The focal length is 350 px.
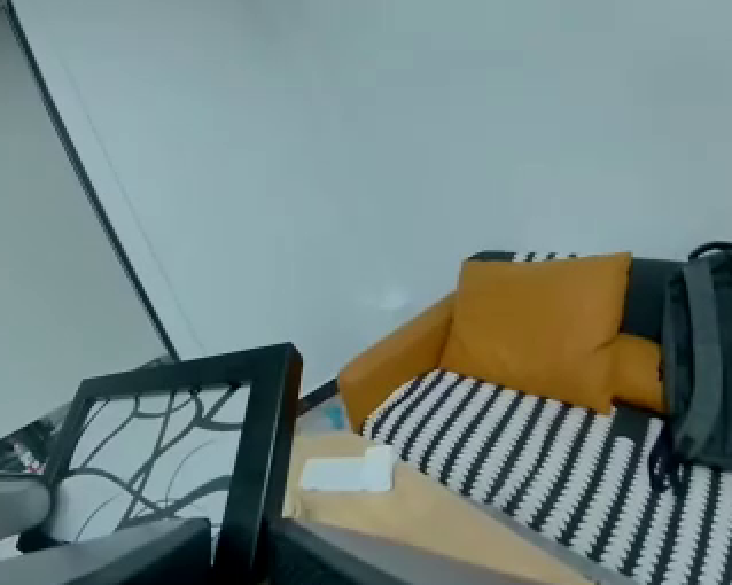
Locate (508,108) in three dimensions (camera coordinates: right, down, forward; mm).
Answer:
(431, -523, 1001)

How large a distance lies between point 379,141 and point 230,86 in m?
0.696

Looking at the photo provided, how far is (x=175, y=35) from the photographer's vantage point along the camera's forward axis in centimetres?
122.6

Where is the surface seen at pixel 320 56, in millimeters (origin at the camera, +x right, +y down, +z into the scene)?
(-131, -1030, 1408)

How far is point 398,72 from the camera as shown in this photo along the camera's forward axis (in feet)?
3.972

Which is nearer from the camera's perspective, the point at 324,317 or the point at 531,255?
the point at 531,255

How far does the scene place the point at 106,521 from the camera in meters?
0.089

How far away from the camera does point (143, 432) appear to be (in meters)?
0.108

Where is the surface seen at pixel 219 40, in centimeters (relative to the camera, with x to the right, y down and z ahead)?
(-56.2, -118.5, 133.9)

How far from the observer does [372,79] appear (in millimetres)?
1296

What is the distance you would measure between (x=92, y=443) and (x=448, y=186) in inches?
52.14

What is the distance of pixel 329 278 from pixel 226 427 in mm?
1606

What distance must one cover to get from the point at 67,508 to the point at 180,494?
6.5 centimetres

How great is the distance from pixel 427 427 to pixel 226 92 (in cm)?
152.8

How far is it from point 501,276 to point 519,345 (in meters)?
0.210

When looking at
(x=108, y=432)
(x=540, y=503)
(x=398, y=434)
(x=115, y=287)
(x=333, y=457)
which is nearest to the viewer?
(x=108, y=432)

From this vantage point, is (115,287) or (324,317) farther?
(324,317)

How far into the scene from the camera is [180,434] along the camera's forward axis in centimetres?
10.7

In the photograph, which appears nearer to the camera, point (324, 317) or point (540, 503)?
point (540, 503)

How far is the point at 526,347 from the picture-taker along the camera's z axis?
941 mm

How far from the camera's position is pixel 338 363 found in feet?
5.825

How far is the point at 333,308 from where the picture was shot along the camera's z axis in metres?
1.731

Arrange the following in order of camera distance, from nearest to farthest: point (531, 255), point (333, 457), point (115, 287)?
point (333, 457)
point (531, 255)
point (115, 287)
